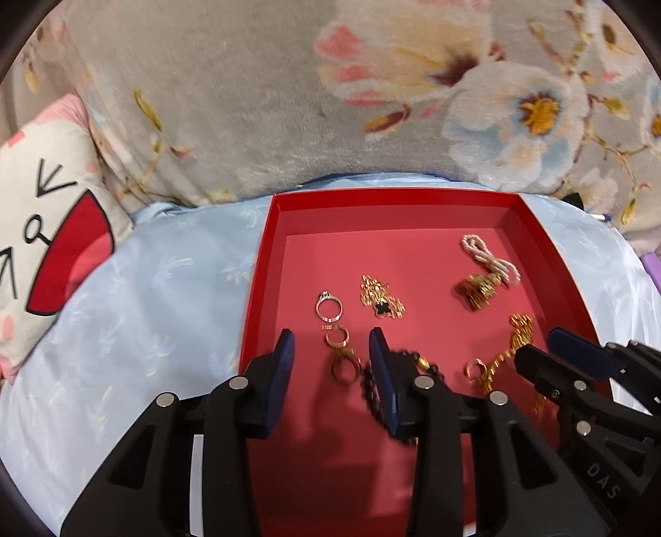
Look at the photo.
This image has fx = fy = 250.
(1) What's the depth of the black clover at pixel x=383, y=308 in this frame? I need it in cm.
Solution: 18.7 cm
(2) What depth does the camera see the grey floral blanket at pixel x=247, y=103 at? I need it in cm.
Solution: 22.6 cm
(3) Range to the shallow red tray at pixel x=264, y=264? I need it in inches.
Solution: 6.8 in
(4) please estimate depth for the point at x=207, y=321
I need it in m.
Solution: 0.195 m
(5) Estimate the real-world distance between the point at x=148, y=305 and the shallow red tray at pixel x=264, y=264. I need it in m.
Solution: 0.145 m
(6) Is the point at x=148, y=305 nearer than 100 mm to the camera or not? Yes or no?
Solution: No
